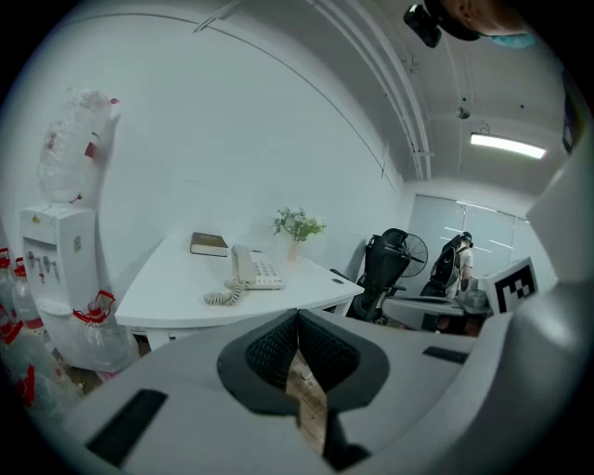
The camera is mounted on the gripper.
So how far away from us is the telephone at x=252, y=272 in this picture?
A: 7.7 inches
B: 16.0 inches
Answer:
B
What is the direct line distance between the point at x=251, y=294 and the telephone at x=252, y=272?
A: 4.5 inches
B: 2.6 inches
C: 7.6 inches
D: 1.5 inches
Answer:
B
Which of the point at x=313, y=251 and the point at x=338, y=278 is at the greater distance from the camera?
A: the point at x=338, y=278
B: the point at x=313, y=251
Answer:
B
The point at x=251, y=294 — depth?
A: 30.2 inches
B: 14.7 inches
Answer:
B
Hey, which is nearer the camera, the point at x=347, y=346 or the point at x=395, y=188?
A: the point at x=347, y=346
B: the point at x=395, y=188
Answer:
A
